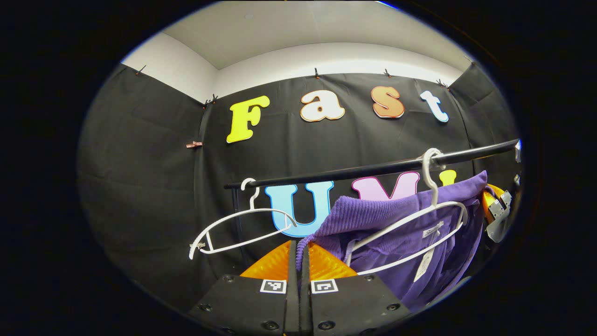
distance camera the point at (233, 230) 27.4 in
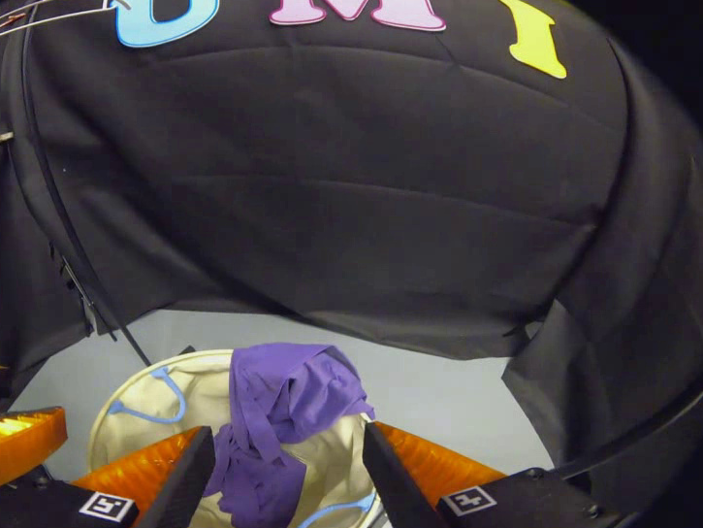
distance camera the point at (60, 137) 20.7 in
